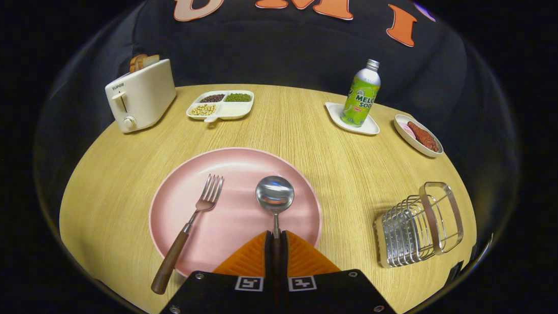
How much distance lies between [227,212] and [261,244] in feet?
0.295

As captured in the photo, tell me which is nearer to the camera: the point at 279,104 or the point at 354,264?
the point at 354,264

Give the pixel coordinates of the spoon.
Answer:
(275, 196)

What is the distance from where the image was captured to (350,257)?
6.07 inches

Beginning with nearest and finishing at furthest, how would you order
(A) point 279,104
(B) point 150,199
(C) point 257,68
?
(B) point 150,199 → (A) point 279,104 → (C) point 257,68

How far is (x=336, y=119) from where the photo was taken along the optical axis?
0.386m

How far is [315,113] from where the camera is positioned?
0.403 metres

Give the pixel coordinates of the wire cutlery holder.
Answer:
[420,224]

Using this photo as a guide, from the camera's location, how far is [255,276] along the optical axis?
6.9cm

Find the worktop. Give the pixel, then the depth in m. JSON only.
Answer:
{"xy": [343, 173], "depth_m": 0.260}

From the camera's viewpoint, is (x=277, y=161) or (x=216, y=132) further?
(x=216, y=132)

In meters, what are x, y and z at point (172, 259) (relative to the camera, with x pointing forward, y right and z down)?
(0.097, -0.096, 0.103)

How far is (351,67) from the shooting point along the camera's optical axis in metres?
0.496

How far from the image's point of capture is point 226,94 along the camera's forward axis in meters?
0.414

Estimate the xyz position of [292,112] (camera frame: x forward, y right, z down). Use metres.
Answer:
(0.393, 0.032, -0.125)

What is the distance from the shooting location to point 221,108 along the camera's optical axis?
0.359m

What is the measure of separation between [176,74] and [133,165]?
595 millimetres

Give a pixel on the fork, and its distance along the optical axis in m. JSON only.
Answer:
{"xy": [179, 245], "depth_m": 0.115}

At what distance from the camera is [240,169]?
237 millimetres

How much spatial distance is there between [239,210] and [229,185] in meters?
0.044

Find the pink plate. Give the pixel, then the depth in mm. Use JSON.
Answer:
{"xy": [237, 219], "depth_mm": 181}

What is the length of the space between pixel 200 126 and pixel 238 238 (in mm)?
271
